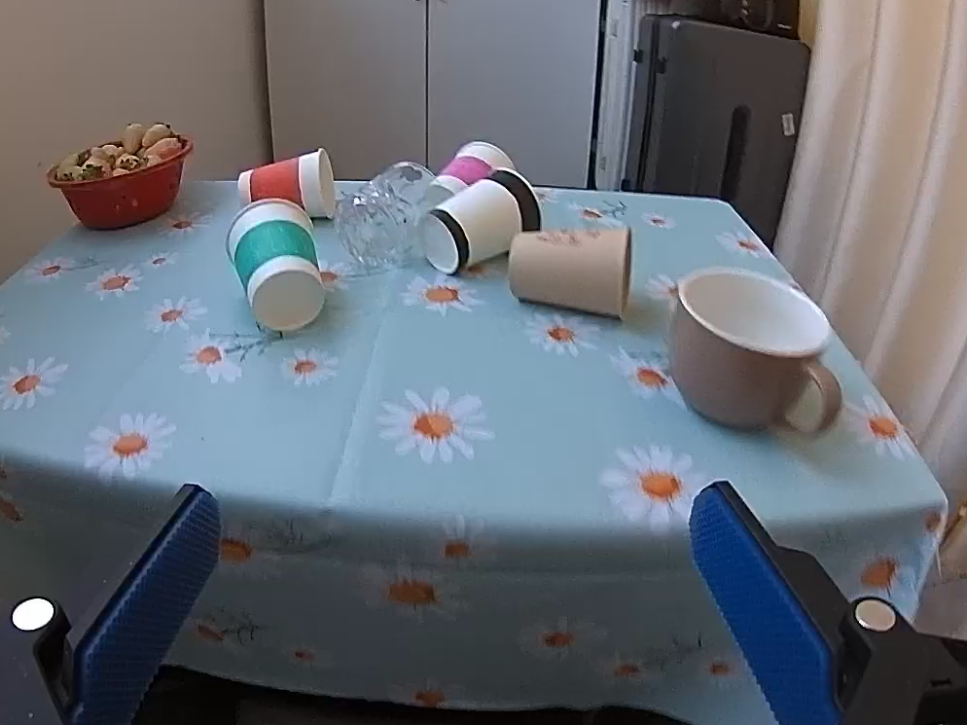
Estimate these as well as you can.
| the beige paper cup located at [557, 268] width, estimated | 57 mm. |
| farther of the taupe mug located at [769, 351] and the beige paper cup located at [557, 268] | The beige paper cup. |
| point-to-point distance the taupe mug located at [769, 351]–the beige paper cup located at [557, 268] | 181 mm. |
